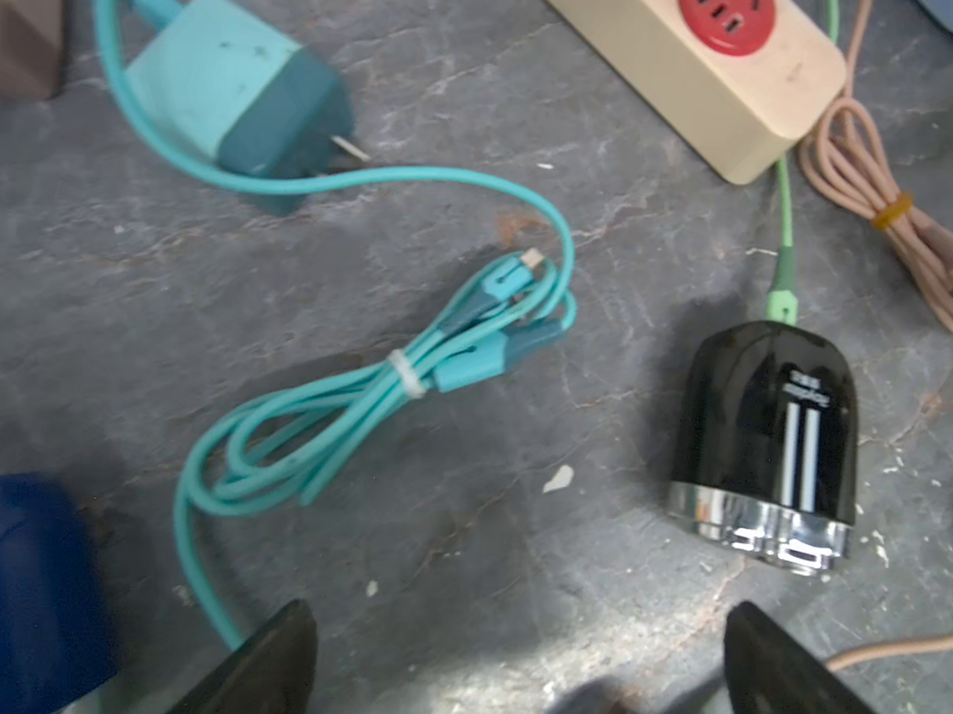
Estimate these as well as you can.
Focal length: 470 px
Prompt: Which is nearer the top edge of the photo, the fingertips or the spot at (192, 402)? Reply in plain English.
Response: The spot at (192, 402) is closer to the top edge than the fingertips.

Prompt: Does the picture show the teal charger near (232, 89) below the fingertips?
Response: No.

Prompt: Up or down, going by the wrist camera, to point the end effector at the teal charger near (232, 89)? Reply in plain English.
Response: As shown by the wrist cam, the gripper reaches the teal charger near (232, 89) in aim by moving up.

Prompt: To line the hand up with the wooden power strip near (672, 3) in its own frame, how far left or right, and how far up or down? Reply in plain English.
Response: To line the gripper up with the wooden power strip near (672, 3) in its own frame, it should move 0.051 m to the right and 0.116 m up.

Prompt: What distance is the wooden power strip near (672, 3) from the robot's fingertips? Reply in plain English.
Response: The distance separating the wooden power strip near (672, 3) from the fingertips is 0.180 m.

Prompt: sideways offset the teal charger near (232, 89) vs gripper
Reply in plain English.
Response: The left/right gap between the gripper fingers and the teal charger near (232, 89) measures 0.079 m to the left.

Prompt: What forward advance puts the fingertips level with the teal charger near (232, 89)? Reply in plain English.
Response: The teal charger near (232, 89) lies ahead of the gripper tips, along the gripper axis, by 0.081 m.

